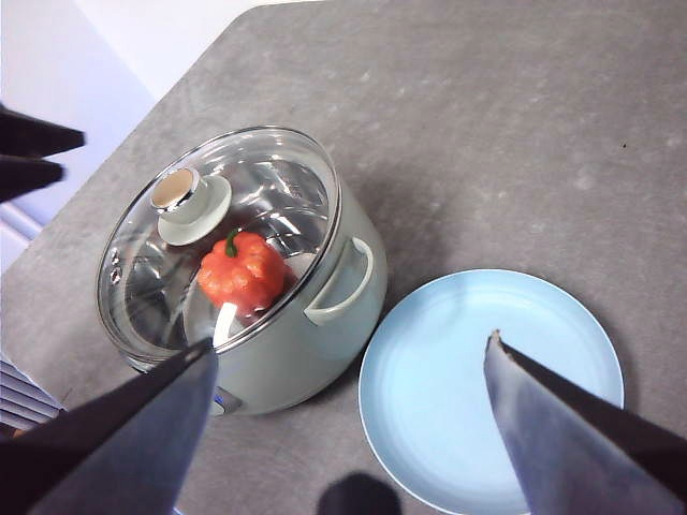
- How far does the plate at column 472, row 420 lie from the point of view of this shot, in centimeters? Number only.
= 39
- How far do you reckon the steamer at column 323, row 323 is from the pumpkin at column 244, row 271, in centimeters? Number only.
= 10
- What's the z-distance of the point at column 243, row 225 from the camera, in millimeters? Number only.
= 517
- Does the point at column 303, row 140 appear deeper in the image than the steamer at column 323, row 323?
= Yes.
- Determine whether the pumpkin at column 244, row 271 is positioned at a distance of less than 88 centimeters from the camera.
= Yes.
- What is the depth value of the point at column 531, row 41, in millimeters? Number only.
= 609
